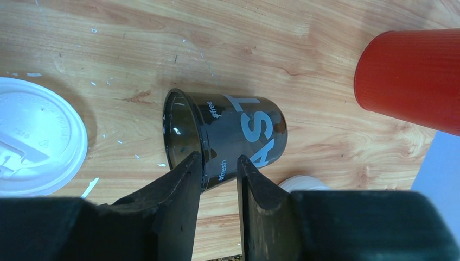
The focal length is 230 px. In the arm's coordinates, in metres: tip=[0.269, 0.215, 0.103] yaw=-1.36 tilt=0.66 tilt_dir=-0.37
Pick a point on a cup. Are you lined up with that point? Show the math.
Cup: at (227, 126)
Going straight down, the gripper lands at: (213, 151)
Error right in the image ≈ 0.014 m
Error up in the image ≈ 0.013 m
Image right, in the arm's axes = (cos(yaw), sin(yaw)) = (cos(-1.36), sin(-1.36)) = (0.209, -0.978)
Image up, in the arm's axes = (-sin(yaw), cos(yaw)) = (0.978, 0.209)
Move = error right × image right + error up × image up = 0.014 × (0.209, -0.978) + 0.013 × (0.978, 0.209) = (0.016, -0.011) m
Target = tip + move = (0.269, 0.215) + (0.016, -0.011) = (0.285, 0.204) m
Length of the move = √(0.016² + (-0.011)²) = 0.019 m
Lined up (within 0.02 m)? 0.019 < 0.02, so yes
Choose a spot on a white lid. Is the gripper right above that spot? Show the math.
White lid: at (43, 138)
Going straight down, the gripper lands at: (213, 151)
Error right in the image ≈ -0.115 m
Error up in the image ≈ 0.002 m
Image right, in the arm's axes = (cos(yaw), sin(yaw)) = (cos(-1.36), sin(-1.36)) = (0.209, -0.978)
Image up, in the arm's axes = (-sin(yaw), cos(yaw)) = (0.978, 0.209)
Move = error right × image right + error up × image up = -0.115 × (0.209, -0.978) + 0.002 × (0.978, 0.209) = (-0.022, 0.113) m
Target = tip + move = (0.269, 0.215) + (-0.022, 0.113) = (0.247, 0.328) m
Length of the move = √((-0.022)² + 0.113²) = 0.115 m
Lined up (within 0.02 m)? 0.115 ≥ 0.02, so no
